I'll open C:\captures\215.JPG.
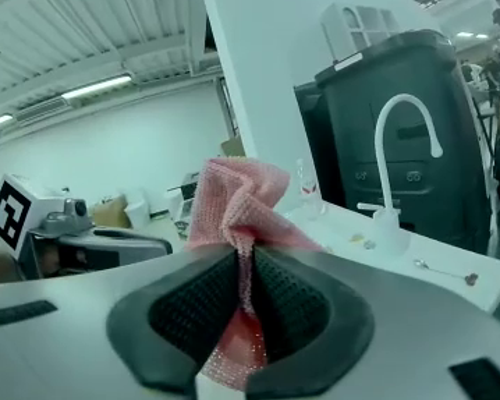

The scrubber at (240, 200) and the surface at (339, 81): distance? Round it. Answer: 0.92m.
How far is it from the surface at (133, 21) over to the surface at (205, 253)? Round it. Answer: 2.82m.
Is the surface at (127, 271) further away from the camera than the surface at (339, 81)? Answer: No.
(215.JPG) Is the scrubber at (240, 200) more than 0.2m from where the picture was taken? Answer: No.
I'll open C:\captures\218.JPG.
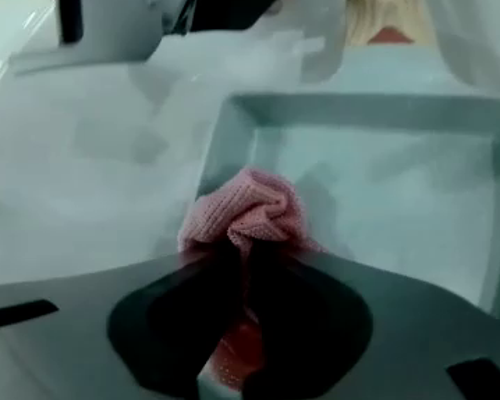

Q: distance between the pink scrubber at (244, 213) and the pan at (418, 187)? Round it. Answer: 0.09m.
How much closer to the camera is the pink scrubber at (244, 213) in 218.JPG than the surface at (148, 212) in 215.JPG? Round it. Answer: 3.55m.
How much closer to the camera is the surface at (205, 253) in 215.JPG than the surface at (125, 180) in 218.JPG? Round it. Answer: 0.08m.
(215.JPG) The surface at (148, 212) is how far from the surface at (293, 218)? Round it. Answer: 3.42m.
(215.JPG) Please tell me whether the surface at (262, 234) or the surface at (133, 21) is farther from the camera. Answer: The surface at (133, 21).
